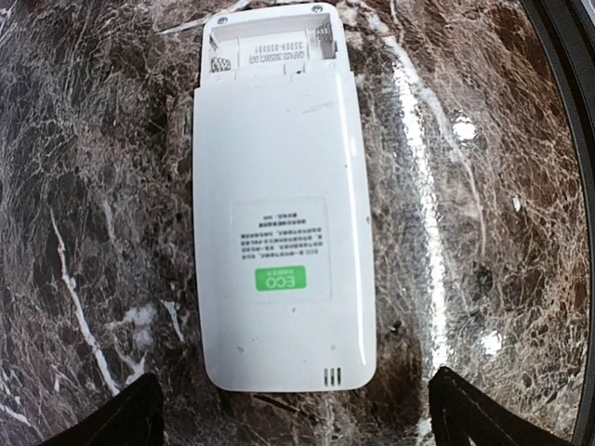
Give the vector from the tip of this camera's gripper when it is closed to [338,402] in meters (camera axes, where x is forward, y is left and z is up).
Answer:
(0.013, -0.016, -0.012)

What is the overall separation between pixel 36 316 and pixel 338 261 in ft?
0.485

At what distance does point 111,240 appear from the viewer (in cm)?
11.7

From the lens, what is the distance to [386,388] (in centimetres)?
10.4

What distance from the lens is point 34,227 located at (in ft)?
0.401

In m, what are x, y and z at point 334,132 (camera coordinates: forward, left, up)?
(0.093, -0.013, 0.028)

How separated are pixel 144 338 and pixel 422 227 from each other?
0.376ft

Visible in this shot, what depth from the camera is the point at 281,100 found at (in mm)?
95

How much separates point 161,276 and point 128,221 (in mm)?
26

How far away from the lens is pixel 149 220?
0.380 feet

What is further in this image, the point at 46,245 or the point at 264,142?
the point at 46,245

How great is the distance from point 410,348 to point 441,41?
12.4 cm

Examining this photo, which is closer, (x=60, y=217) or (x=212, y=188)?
(x=212, y=188)

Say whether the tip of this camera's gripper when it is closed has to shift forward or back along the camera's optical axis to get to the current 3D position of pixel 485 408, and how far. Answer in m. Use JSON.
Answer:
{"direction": "back", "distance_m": 0.031}

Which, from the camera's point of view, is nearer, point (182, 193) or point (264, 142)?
point (264, 142)

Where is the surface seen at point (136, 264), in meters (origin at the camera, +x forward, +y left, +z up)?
(0.115, 0.061, -0.016)

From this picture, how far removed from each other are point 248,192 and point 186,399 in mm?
86

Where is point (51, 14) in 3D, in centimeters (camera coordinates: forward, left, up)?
(13.2, 15.2, 13.4)

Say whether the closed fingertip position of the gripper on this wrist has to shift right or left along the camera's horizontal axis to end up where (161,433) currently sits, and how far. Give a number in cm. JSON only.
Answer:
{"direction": "left", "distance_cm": 4.7}

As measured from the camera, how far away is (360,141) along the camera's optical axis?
0.308ft

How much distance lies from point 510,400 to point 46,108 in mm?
261

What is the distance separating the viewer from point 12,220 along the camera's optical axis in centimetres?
12.4

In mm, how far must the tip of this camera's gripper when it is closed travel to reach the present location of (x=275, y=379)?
9

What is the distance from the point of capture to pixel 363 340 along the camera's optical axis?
0.089 meters

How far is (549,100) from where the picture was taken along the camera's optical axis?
102 mm
